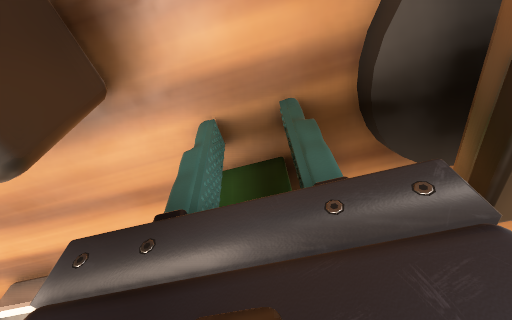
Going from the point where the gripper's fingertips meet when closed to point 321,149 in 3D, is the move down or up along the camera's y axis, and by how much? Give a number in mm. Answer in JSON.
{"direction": "down", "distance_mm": 19}

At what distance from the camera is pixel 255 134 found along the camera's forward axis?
0.512 feet

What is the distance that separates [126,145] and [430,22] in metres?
0.17

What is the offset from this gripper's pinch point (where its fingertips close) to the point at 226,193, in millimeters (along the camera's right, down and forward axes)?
(-15, 44, 2)

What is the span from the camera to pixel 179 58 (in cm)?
12.6

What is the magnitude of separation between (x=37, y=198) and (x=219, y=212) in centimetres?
19.1

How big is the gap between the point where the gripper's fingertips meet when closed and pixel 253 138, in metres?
0.01

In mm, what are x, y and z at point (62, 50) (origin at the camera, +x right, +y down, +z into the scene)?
(-83, -47, 104)

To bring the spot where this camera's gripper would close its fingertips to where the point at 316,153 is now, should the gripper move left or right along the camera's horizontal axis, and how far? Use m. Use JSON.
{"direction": "right", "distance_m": 0.027}

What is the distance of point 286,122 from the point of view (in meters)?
0.12

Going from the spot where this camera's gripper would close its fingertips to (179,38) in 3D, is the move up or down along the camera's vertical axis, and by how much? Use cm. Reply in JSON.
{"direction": "up", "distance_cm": 3.8}

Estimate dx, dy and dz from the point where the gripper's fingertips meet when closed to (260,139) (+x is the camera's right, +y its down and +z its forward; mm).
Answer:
(6, 9, 8)

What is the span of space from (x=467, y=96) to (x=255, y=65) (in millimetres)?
113

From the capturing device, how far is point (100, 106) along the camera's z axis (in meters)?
0.14

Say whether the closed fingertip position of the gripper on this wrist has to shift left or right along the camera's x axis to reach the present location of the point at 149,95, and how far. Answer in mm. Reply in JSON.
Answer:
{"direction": "left", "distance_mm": 57}

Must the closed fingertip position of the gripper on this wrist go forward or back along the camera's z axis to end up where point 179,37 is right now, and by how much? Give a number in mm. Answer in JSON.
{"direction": "back", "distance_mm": 31}

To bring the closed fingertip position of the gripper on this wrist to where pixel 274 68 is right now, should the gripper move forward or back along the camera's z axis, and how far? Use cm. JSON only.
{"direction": "back", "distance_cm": 2.0}

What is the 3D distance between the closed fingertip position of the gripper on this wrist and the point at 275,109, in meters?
0.02

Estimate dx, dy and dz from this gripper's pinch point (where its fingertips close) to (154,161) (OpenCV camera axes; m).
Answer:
(-0.066, 0.024, 0.014)

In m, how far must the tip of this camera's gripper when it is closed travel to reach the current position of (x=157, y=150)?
0.07
